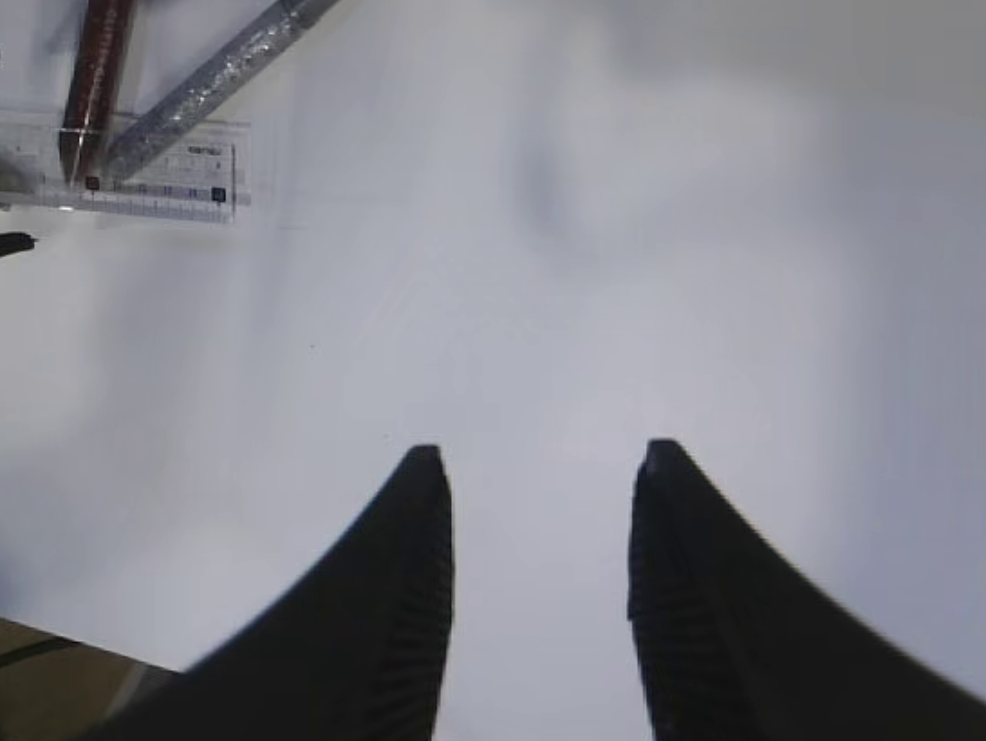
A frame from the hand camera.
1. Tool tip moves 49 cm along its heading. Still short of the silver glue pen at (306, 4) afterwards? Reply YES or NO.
NO.
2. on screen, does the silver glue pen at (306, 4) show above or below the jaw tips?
Above.
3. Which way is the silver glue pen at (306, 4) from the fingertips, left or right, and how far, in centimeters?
7.5 cm left.
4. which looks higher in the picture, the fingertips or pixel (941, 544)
The fingertips.
